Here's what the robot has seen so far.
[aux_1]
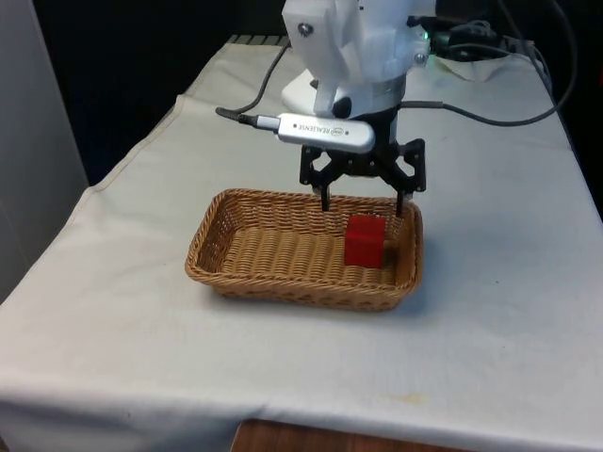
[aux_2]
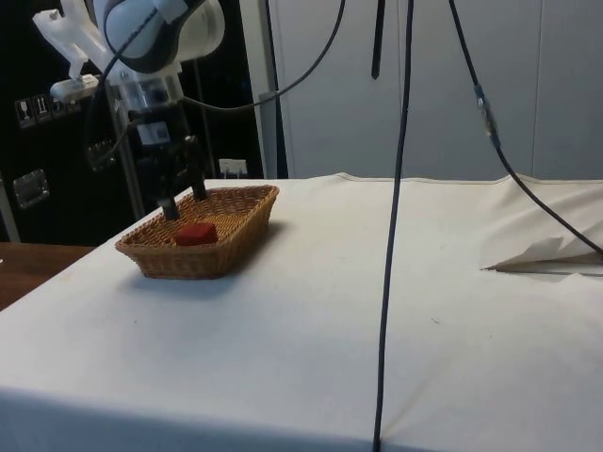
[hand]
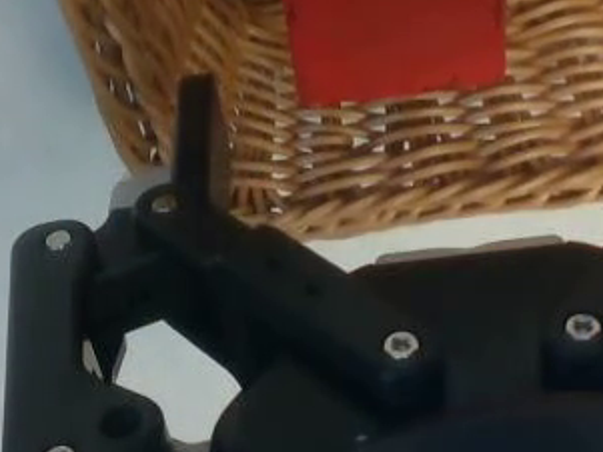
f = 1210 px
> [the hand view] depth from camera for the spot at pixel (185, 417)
51.8 cm
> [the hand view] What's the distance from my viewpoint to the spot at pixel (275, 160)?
33.7 cm
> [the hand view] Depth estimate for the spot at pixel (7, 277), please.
44.4 cm
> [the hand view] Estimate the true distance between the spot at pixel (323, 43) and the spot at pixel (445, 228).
16.9 cm
